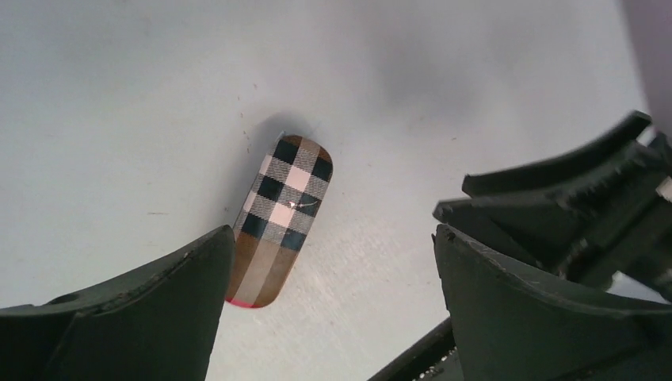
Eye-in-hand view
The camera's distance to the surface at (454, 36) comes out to 35 centimeters.
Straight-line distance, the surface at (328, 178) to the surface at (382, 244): 11 centimeters.
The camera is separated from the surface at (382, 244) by 36 centimeters.
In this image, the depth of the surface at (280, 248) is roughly 29 centimeters.
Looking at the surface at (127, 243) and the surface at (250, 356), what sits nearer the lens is the surface at (127, 243).
